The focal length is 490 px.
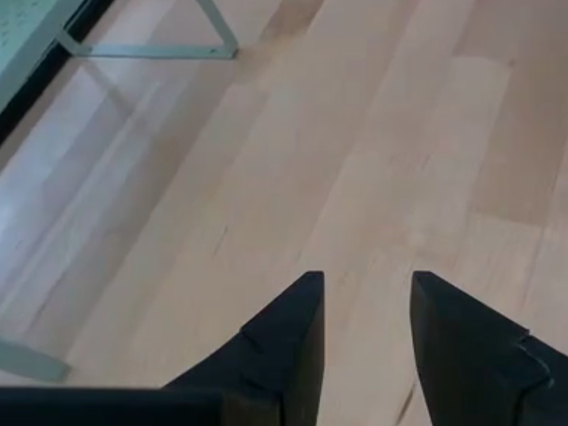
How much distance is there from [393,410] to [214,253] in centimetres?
16.6

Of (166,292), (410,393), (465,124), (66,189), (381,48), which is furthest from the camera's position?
(66,189)

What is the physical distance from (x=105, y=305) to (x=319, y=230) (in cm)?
17.1

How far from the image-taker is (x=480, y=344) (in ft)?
0.227

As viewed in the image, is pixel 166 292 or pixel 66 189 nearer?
pixel 166 292

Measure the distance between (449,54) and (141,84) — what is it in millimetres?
298

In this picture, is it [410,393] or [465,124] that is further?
[465,124]

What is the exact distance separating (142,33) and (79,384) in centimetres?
36.9

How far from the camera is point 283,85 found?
16.45 inches

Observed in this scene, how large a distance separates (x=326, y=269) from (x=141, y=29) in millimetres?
378

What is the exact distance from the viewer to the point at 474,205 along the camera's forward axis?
0.300 m

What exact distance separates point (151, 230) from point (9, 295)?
134mm

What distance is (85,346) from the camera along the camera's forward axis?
0.359 m

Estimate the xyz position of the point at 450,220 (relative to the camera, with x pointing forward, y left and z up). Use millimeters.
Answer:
(301, -106, -5)

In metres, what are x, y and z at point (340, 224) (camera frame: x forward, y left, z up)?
(0.330, -0.039, -0.008)

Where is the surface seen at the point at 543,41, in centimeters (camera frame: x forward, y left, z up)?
(34.2, -19.2, 12.8)

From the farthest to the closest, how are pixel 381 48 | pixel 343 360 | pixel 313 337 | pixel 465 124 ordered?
pixel 381 48 > pixel 465 124 > pixel 343 360 > pixel 313 337

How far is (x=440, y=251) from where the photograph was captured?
29.4cm

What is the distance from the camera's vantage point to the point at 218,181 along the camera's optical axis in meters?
0.391

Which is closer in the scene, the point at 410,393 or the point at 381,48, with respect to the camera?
the point at 410,393

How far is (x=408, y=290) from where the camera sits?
29.0 centimetres

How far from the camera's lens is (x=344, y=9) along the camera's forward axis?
43.9 centimetres

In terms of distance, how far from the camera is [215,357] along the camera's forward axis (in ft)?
0.221
